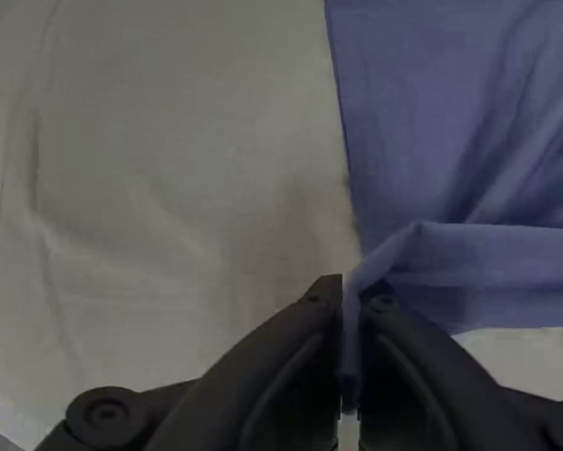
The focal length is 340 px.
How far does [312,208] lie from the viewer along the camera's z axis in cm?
18.5

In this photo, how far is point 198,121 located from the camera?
0.22 m

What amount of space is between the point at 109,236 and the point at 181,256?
5.3cm

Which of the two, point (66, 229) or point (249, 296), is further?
point (66, 229)

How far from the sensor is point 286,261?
178mm

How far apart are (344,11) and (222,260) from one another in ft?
0.71

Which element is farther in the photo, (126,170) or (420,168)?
(126,170)

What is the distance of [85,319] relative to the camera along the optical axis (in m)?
0.18

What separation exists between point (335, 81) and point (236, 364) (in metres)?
0.19

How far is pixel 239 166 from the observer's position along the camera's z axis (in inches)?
7.95

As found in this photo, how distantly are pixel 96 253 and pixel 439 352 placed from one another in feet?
0.64

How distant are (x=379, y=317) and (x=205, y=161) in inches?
6.07

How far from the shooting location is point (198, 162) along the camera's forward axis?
0.683 feet

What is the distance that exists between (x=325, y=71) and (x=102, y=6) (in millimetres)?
304

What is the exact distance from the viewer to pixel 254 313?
0.17m

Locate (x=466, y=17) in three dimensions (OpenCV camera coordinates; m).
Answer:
(0.149, -0.166, 0.210)

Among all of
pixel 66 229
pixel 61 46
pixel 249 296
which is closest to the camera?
pixel 249 296

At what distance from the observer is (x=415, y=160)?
0.598ft

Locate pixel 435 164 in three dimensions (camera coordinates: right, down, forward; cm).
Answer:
(8.8, -3.3, 17.9)

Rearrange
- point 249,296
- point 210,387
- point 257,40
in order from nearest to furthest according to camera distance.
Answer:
point 210,387
point 249,296
point 257,40

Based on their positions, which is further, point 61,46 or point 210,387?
point 61,46

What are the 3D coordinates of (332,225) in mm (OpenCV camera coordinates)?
(27, 0, 180)

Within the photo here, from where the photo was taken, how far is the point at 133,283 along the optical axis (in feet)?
0.61
